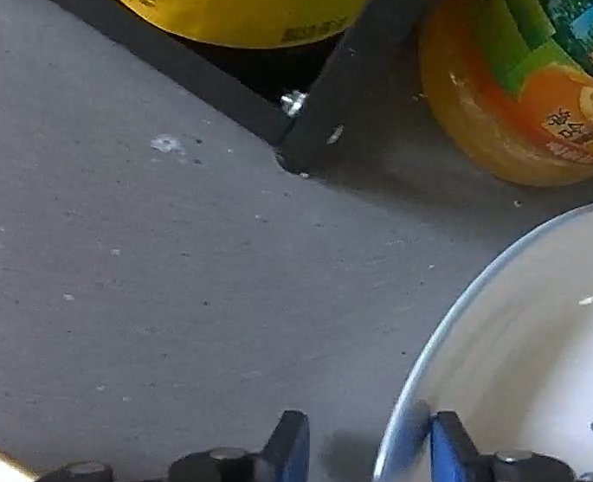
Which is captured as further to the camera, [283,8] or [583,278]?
[583,278]

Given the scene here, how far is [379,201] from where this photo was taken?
0.197 meters

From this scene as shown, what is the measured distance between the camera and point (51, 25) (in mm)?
184

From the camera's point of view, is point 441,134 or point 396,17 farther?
point 441,134

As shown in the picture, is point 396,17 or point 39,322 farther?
point 39,322

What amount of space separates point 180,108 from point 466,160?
0.095 m

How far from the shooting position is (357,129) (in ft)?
0.661

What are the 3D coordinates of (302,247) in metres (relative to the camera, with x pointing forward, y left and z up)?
(0.187, -0.002, -0.002)

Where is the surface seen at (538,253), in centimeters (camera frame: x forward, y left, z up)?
(16.2, -6.4, -0.3)

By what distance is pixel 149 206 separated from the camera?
17.9 cm

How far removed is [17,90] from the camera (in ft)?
0.580

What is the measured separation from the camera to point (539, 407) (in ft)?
0.592

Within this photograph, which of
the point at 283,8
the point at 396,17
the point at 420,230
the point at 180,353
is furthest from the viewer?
the point at 420,230

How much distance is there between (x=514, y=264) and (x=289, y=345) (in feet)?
0.215

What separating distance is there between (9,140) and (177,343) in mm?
76

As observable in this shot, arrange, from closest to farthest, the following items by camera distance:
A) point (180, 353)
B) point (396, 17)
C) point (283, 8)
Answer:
point (396, 17) → point (283, 8) → point (180, 353)

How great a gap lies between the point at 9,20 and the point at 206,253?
9.9 centimetres

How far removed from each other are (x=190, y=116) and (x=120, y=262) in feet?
0.159

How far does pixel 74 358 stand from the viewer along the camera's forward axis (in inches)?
6.42

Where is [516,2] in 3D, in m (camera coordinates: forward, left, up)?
(0.149, -0.054, 0.061)

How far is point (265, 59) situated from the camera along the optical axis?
0.172 m

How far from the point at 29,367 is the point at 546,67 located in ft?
0.509

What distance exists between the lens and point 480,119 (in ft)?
0.607
